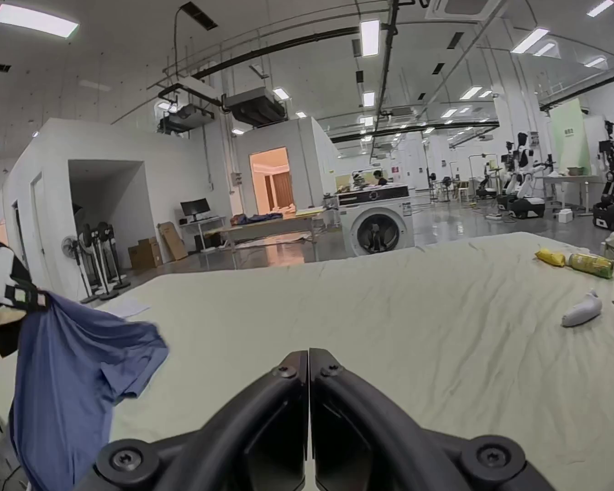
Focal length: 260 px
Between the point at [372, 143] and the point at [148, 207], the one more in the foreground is the point at [148, 207].
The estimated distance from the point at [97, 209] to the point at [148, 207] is 206.6 cm.
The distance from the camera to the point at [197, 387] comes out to 41.2 cm.
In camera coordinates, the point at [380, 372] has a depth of 39.3 cm.
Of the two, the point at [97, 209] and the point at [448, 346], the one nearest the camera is the point at [448, 346].
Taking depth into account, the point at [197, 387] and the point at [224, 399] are 7.2 cm apart.
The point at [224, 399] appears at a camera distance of 37.9 cm.
